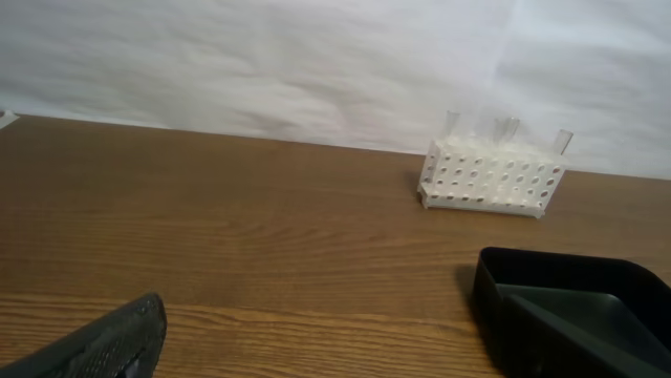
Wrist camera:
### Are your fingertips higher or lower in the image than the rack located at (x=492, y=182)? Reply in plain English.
In the image, the fingertips appear lower than the rack located at (x=492, y=182).

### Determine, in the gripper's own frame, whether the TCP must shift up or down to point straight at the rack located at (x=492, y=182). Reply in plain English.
In the tool frame, pointing straight at the rack located at (x=492, y=182) requires the gripper to move down.

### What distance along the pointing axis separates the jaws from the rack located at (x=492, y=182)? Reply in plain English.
In the gripper's forward direction, the gap from the tips to the rack located at (x=492, y=182) measures 362 mm.

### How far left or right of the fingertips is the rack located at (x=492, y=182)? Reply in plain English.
To be in line with the rack located at (x=492, y=182), the fingertips should slide 217 mm to the right.

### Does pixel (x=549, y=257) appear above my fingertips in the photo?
Yes.

